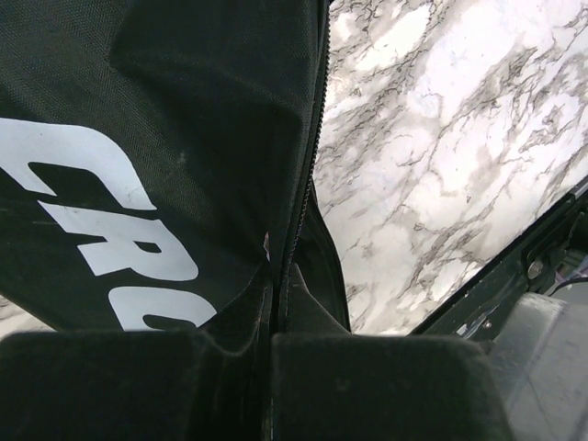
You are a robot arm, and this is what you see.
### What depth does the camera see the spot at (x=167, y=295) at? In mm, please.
242mm

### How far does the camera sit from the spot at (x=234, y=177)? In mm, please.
215mm

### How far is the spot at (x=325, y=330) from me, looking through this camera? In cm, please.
8.0cm

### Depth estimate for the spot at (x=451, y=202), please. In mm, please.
364mm

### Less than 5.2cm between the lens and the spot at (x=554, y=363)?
no

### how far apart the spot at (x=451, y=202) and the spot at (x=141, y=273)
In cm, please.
29.5cm

